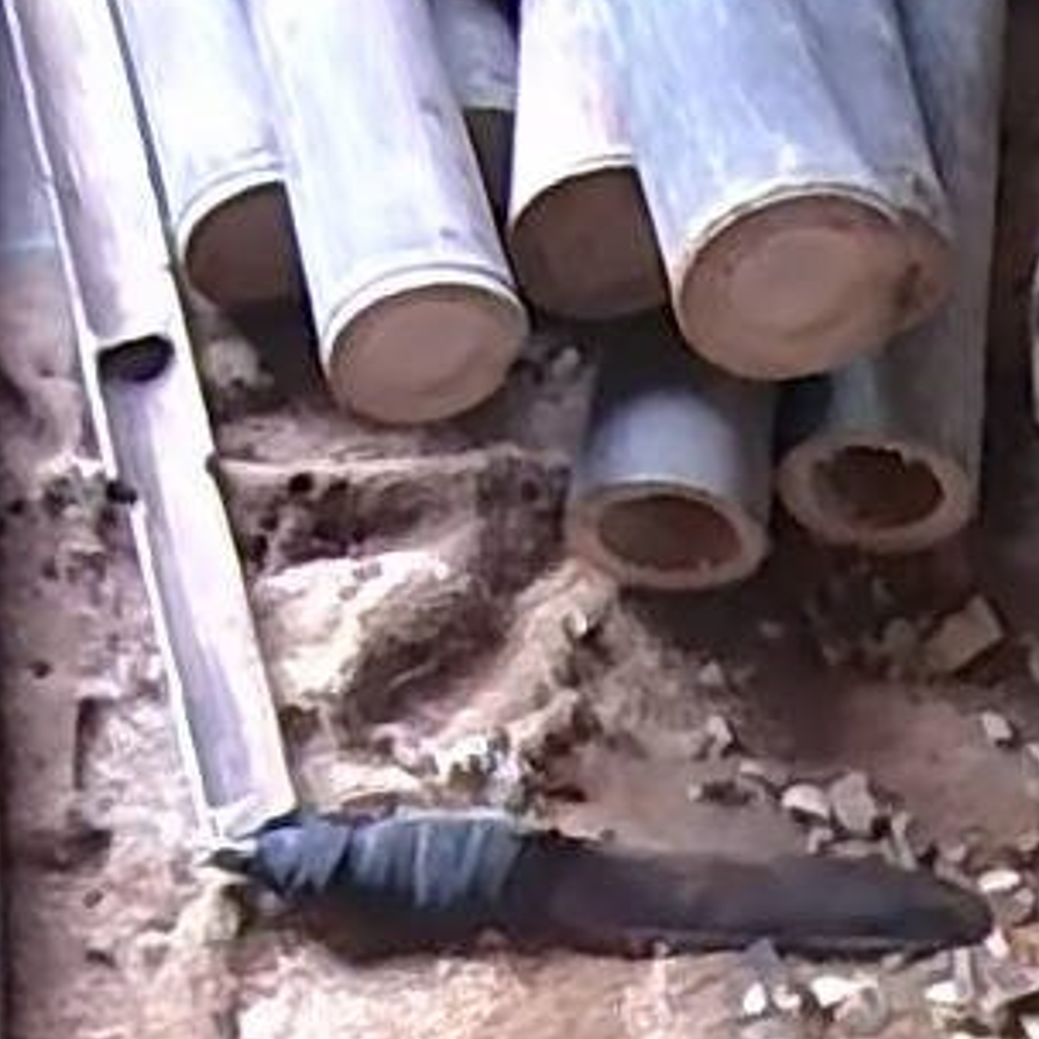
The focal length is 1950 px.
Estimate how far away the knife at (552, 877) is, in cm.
69.3
